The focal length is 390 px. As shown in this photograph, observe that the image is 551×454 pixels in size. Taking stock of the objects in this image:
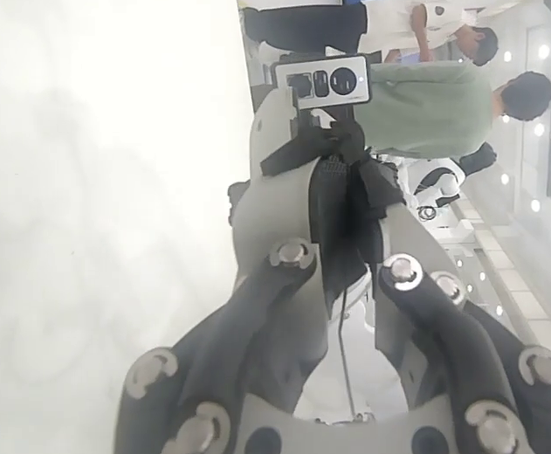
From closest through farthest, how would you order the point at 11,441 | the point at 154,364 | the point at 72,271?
1. the point at 154,364
2. the point at 11,441
3. the point at 72,271

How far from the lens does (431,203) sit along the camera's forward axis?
2.403m

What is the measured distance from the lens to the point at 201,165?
0.523m

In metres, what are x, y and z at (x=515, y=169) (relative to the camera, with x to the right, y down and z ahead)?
(3.809, -0.895, 5.434)

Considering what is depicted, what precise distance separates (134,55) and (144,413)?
0.388 meters

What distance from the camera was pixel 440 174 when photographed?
2.286 meters

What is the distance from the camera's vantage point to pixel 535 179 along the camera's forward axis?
203.03 inches

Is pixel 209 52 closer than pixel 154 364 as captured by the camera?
No

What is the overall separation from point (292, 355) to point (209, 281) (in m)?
0.461

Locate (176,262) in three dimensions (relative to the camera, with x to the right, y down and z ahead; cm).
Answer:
(-10.1, 3.3, 47.5)

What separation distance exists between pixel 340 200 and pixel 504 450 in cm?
7.8

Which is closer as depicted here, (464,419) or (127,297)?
(464,419)

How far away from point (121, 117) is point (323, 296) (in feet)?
1.109

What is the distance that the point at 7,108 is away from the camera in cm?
28.1

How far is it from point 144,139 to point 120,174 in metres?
0.051

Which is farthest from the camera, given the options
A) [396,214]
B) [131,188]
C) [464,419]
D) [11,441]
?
[131,188]

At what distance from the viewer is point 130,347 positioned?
40.4cm

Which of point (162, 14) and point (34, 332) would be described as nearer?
point (34, 332)

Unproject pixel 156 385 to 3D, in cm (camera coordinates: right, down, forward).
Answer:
(-1.9, 2.7, 8.1)

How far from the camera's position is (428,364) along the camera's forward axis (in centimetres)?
7.7

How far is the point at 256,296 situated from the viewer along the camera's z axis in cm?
9.0

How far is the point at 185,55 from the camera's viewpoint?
1.576 ft

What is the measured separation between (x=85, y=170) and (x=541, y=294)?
618.6 cm
